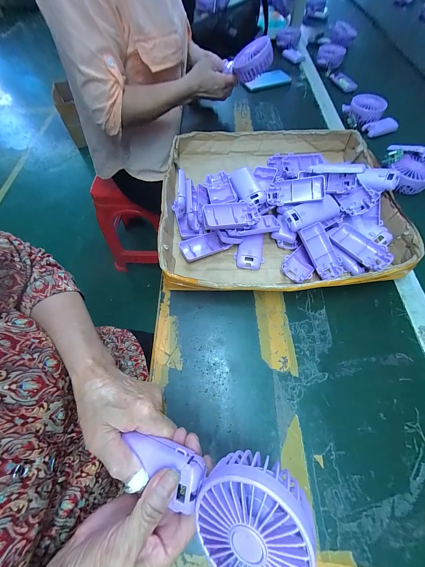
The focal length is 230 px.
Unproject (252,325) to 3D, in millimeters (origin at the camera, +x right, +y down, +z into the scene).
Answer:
(61, 65, 357)

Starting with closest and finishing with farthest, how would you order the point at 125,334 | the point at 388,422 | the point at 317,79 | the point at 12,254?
the point at 12,254
the point at 388,422
the point at 125,334
the point at 317,79

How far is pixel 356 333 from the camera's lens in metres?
0.36

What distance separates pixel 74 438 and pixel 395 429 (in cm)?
39.2

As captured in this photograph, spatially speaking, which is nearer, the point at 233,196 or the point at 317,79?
the point at 233,196

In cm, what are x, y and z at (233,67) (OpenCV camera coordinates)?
(5.1, -53.1, 56.4)

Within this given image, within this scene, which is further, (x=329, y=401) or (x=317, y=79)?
(x=317, y=79)

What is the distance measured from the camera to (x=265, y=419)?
0.979 feet

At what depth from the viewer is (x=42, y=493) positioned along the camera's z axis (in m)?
0.21

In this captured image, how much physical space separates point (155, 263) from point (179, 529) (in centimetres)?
109.6

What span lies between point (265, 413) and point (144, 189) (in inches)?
29.50

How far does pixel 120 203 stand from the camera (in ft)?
3.06

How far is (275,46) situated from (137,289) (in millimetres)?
1255

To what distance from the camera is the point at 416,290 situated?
15.22 inches

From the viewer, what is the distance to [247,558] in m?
0.16

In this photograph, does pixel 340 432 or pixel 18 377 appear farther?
pixel 340 432

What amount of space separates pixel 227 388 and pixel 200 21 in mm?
1777

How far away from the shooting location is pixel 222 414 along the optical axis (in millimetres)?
301

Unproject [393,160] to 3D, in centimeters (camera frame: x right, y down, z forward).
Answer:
(39.4, -26.7, 50.2)

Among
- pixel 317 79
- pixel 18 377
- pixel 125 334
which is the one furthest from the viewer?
pixel 317 79

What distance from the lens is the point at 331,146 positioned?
52.8cm

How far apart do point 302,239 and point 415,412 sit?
280 millimetres

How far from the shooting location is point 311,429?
0.29 m
